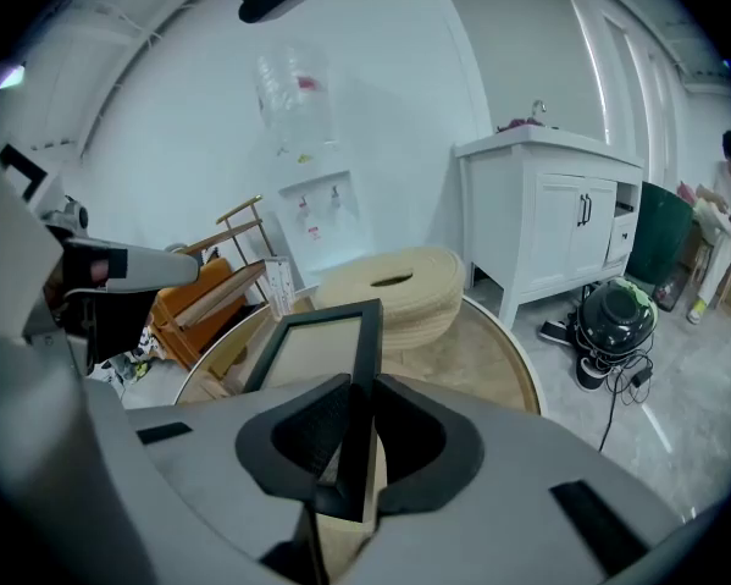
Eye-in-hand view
Input: The point at x=392, y=246 closer than 470 millimetres to the lens?
Output: no
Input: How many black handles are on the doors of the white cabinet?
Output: Two handles.
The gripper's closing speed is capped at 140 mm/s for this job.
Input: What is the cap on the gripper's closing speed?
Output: The closing speed is capped at 140 mm/s.
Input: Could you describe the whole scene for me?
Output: A gripper with dark fingertips is holding a black rectangular frame over a round table, with a thick beige woven roll behind it. Beyond the table are a white wall with a water dispenser set against it, a white cabinet with a faucet on top, and a tilted-looking orange and wooden piece of furniture on the left. On the floor to the right there is a shiny black rounded object with cables, and a dark green bin stands past the cabinet.
Input: Taking the thick round beige disc @ x=399, y=288 as the reference, how far behind it is the point at x=259, y=202 in depth? In mm, please.
Output: 712
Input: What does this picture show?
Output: It shows a gripper holding a black frame above a round table in a bright white room with a cabinet and a water dispenser.
